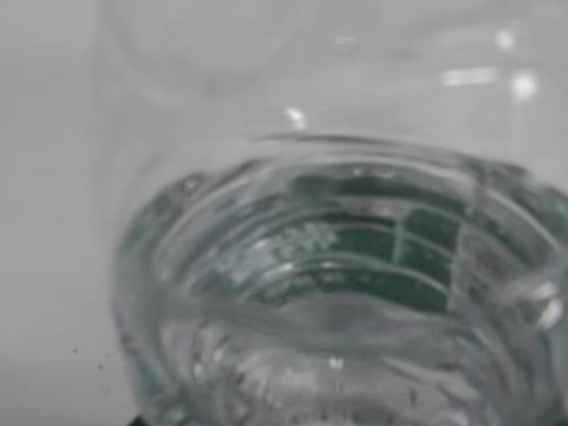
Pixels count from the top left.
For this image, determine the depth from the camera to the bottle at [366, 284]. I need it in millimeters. Somewhere near 205 mm.
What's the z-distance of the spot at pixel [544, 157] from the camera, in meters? Roughly 0.280 m from the viewpoint.
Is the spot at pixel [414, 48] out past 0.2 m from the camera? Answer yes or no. Yes
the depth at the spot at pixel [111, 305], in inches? Roughly 8.4 in.
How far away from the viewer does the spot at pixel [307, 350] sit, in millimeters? Approximately 180 mm.
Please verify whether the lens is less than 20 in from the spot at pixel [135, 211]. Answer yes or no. Yes
